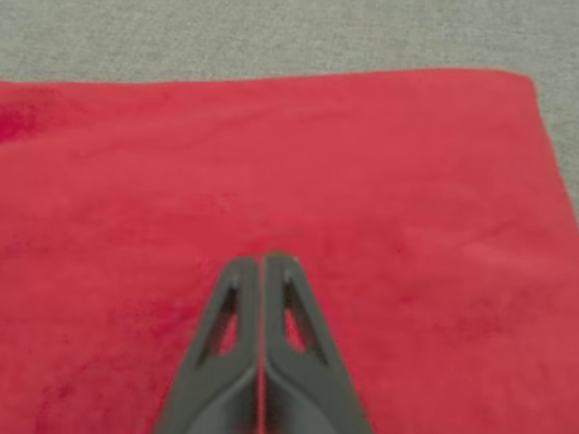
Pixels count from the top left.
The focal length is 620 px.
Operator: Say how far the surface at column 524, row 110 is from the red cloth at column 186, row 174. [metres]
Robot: 0.092 m.
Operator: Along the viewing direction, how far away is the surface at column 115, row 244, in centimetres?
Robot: 13.7 cm.
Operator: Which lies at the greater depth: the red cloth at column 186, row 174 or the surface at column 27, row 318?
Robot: The red cloth at column 186, row 174.
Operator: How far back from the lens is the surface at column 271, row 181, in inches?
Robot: 5.9 in.
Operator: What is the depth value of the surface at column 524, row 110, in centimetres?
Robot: 17.2 cm.
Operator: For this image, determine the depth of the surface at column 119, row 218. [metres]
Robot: 0.141 m.
